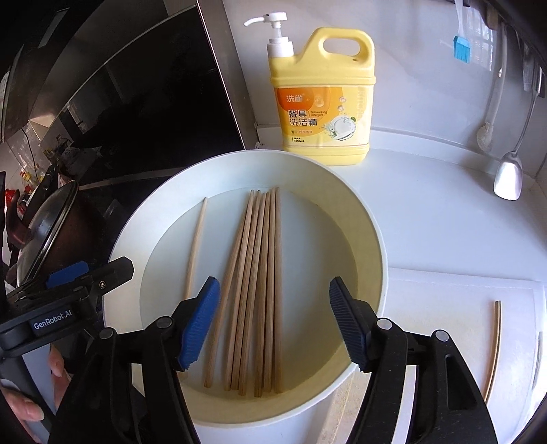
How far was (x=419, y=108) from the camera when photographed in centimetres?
25.2

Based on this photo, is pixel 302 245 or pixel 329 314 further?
pixel 302 245

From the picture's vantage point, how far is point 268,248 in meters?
0.229

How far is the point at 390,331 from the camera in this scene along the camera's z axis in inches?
2.58

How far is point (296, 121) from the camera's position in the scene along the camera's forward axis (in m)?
0.260

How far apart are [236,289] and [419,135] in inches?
15.64

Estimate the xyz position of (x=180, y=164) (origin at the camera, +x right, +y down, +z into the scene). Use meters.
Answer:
(-0.194, -0.142, 0.384)

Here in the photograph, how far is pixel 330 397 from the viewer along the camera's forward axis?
14.9 centimetres

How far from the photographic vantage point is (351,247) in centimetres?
21.4

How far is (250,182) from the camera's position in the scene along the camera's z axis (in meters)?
0.280

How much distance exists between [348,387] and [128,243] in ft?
0.966

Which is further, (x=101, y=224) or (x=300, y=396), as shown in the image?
(x=101, y=224)

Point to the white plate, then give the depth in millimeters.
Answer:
[371, 239], 164 millimeters

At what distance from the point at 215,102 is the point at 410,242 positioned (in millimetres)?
332

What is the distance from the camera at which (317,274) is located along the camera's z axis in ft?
0.677

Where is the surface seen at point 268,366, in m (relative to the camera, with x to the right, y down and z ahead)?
(-0.006, 0.118, 0.159)

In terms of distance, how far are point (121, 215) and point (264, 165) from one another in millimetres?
268

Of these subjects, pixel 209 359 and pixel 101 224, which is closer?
pixel 209 359
